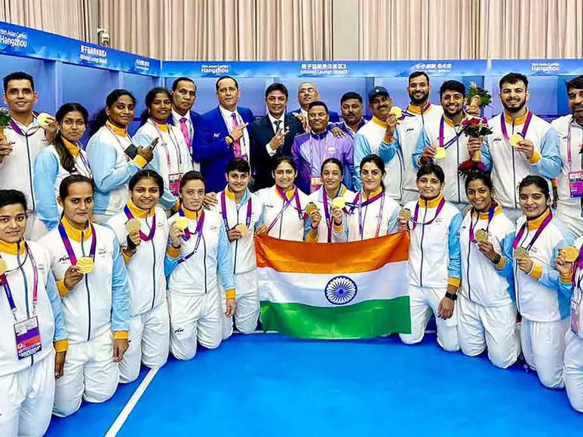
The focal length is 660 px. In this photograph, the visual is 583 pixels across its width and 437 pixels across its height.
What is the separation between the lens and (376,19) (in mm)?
13868

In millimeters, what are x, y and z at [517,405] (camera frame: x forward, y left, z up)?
(4566, -1593, -1319)

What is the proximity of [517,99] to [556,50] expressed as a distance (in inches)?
371

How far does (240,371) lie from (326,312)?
3.55 ft

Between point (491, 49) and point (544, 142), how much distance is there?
9040 mm

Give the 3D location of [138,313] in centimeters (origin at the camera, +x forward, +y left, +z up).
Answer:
(520, 120, -75)

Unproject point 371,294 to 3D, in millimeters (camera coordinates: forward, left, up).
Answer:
(5924, -725, -687)

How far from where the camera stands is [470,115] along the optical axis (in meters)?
5.94

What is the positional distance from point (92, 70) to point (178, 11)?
207 inches

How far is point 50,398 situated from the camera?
4139 mm

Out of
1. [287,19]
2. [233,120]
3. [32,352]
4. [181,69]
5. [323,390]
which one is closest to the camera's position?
[32,352]

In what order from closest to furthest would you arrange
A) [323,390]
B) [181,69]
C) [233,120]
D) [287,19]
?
[323,390] < [233,120] < [181,69] < [287,19]

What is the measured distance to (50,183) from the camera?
5.19 metres

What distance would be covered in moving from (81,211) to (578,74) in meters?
9.83

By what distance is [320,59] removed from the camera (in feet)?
45.9

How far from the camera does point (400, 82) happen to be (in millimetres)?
11535

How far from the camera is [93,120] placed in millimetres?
8663

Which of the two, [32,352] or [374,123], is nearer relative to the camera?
[32,352]

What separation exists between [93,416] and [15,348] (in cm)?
95

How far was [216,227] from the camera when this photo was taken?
18.7 feet

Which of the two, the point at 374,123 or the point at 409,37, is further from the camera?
the point at 409,37

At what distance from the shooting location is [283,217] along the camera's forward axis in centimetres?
620

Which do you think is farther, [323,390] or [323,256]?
[323,256]
